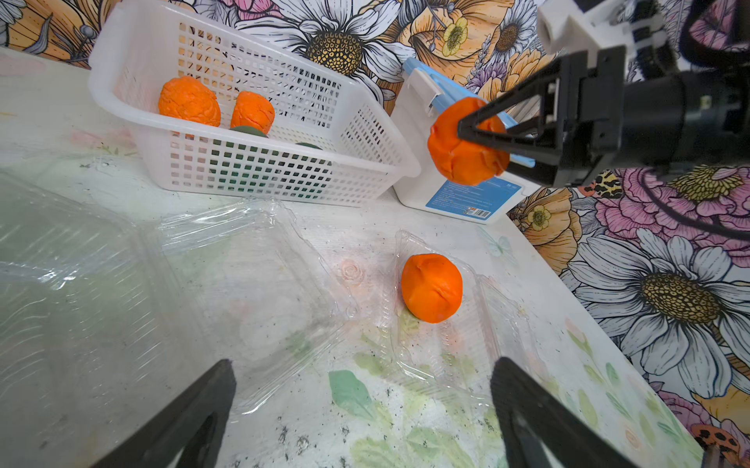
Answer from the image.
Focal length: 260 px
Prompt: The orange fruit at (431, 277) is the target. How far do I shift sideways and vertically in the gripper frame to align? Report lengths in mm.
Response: right: 75, down: 99

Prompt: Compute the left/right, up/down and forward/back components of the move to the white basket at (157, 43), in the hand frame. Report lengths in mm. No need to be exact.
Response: left: 264, up: 132, forward: 332

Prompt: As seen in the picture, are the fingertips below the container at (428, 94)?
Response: yes

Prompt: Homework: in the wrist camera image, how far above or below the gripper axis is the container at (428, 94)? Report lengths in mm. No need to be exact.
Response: up: 74

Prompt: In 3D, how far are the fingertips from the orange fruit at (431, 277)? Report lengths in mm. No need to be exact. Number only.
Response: 224

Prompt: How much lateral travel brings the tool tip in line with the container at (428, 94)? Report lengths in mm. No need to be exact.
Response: right: 97

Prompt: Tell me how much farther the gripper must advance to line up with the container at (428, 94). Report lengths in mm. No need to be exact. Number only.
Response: 396

